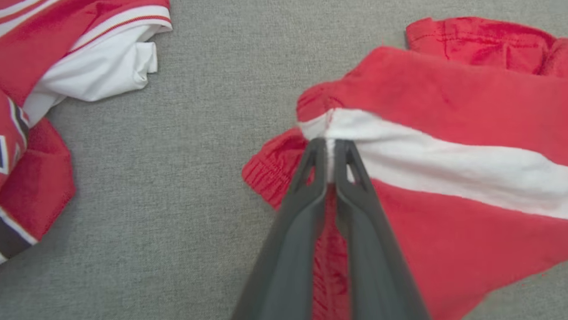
- Find the depth of the point at (543, 44).
- approximately 7.8 inches
- Tell me the distance between the camera and the point at (49, 319).
- approximately 7.4 inches
- Do you think the point at (224, 34) or the point at (30, 168) is closer to the camera?
- the point at (30, 168)
- What distance is the point at (138, 142) from the camera at?
- approximately 8.1 inches
- distance from camera to the point at (287, 42)?
- approximately 8.8 inches
- Looking at this photo, what's the depth of the point at (565, 9)?
- approximately 9.3 inches
